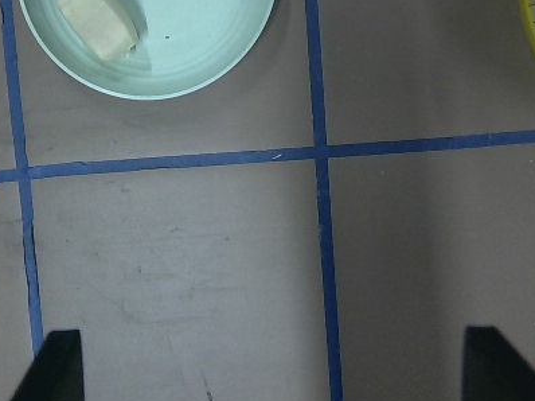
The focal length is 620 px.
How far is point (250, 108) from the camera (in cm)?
49.3
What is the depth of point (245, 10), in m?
0.481
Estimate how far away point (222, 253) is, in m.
0.501
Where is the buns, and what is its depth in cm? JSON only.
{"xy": [98, 16], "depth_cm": 45.2}
